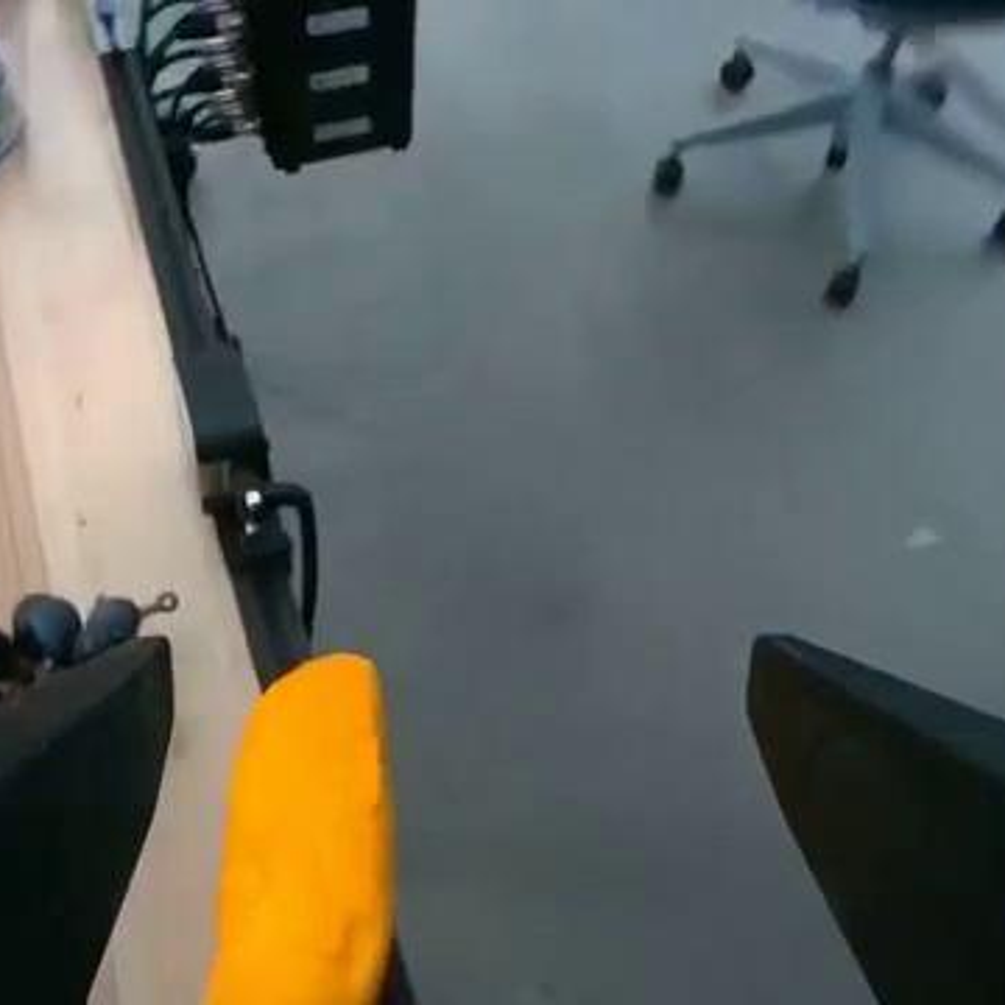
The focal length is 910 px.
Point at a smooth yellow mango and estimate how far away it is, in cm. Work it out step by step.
Position in the image: (305, 908)
Edges: (227, 830), (389, 830)
Size in the image = 389 - 227 = 162 px
True size: about 4.5 cm
Distance = focal length * true size / size in the image = 910 * 4.5 / 162 = 25.3 cm
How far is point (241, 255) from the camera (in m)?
1.59
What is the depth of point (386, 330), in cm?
150.1
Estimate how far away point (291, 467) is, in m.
1.35
